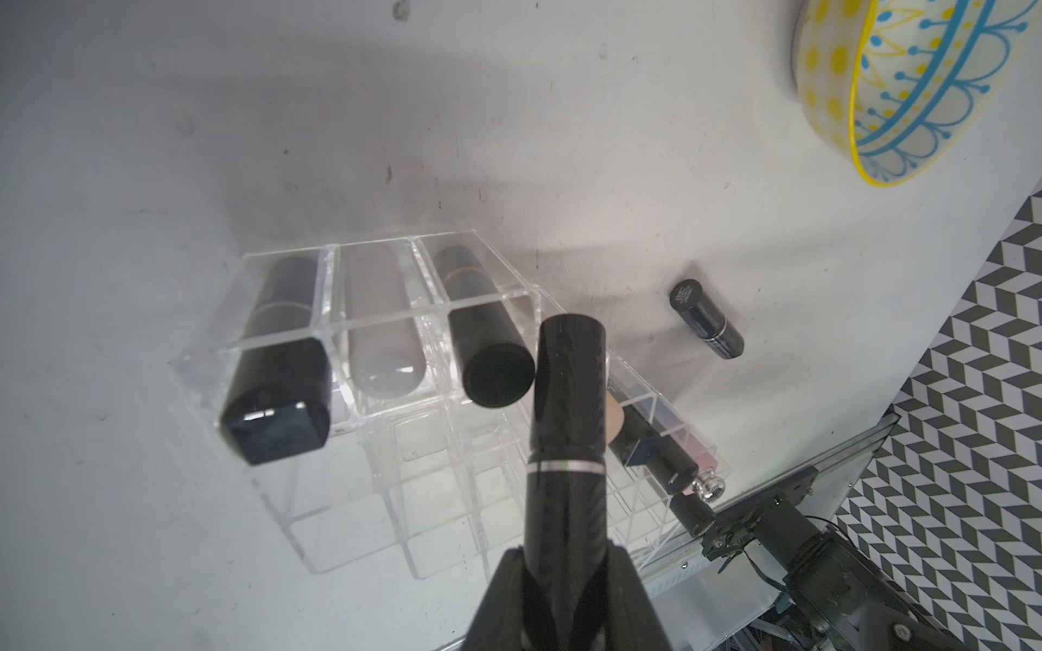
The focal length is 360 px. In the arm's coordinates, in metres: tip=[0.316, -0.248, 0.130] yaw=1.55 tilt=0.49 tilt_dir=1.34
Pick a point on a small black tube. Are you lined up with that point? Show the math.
Small black tube: pixel (696, 308)
Where the gripper would land: (446, 343)
Gap right in the image ≈ 0.147 m
Gap up in the image ≈ -0.006 m, after correcting for the viewing angle (in raw pixels, the point is above the landing spot)
Image right, in the arm's axes = (cos(yaw), sin(yaw)) = (cos(1.55), sin(1.55)) = (0.021, 1.000)
Image up, in the arm's axes = (-sin(yaw), cos(yaw)) = (-1.000, 0.021)
Move = gap right * image right + gap up * image up = 0.147 * (0.021, 1.000) + (-0.006) * (-1.000, 0.021) = (0.009, 0.147) m
Target = tip + move = (0.316, -0.248) + (0.009, 0.147) = (0.325, -0.101) m
Distance to move = sqrt(0.009^2 + 0.147^2) = 0.147 m
Lined up (within 0.02 m)? 0.147 >= 0.02, so no
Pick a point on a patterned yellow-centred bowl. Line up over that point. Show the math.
Patterned yellow-centred bowl: pixel (898, 66)
Where the gripper would land: (446, 343)
Gap right in the image ≈ 0.246 m
Gap up in the image ≈ 0.110 m
Image right, in the arm's axes = (cos(yaw), sin(yaw)) = (cos(1.55), sin(1.55)) = (0.021, 1.000)
Image up, in the arm's axes = (-sin(yaw), cos(yaw)) = (-1.000, 0.021)
Move = gap right * image right + gap up * image up = 0.246 * (0.021, 1.000) + 0.110 * (-1.000, 0.021) = (-0.105, 0.248) m
Target = tip + move = (0.316, -0.248) + (-0.105, 0.248) = (0.211, 0.000) m
Distance to move = sqrt((-0.105)^2 + 0.248^2) = 0.269 m
Lined up before moving (within 0.02 m)? 0.269 >= 0.02, so no
